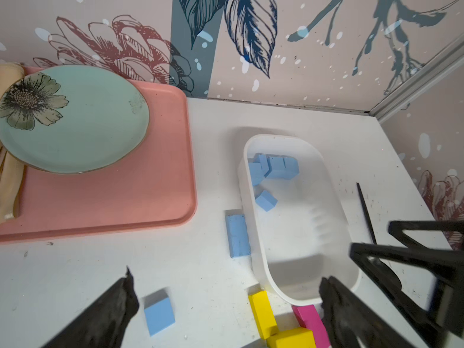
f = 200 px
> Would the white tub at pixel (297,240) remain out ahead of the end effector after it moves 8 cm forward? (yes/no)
yes
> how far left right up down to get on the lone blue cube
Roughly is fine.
left by 8 cm; down by 16 cm
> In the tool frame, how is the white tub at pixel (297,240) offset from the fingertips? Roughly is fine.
right by 13 cm; down by 17 cm; forward by 20 cm
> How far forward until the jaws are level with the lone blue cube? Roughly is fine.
approx. 8 cm
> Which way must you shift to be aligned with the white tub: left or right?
right
